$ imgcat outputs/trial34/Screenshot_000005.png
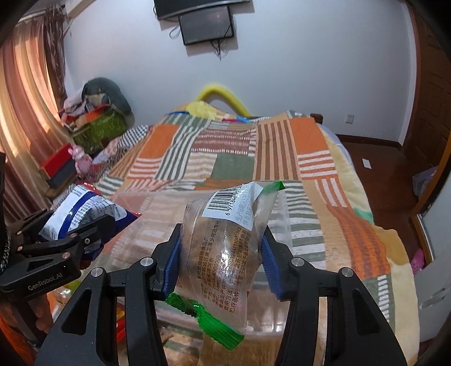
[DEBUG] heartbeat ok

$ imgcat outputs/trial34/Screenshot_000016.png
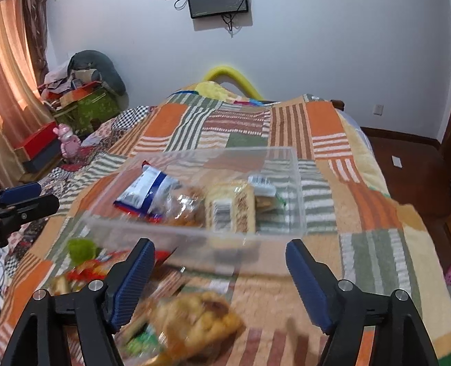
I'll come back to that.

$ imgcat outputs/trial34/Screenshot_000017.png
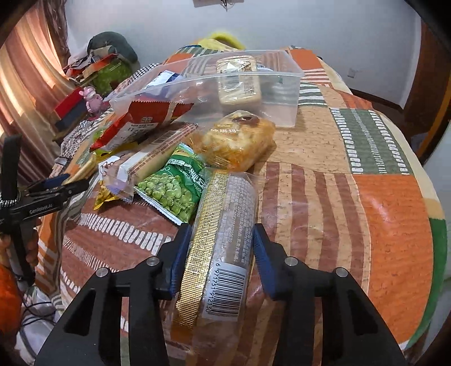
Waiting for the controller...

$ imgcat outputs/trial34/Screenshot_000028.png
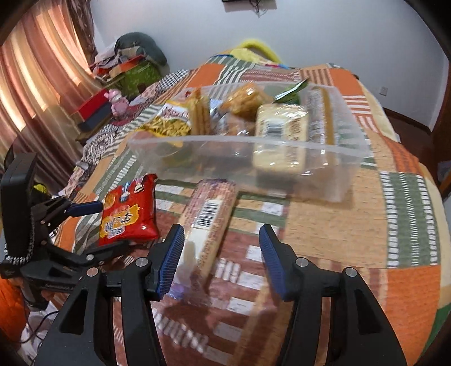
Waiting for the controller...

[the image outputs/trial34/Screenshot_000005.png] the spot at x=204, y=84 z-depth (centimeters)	127.3
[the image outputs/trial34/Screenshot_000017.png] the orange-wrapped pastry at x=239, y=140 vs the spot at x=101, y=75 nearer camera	orange-wrapped pastry at x=239, y=140
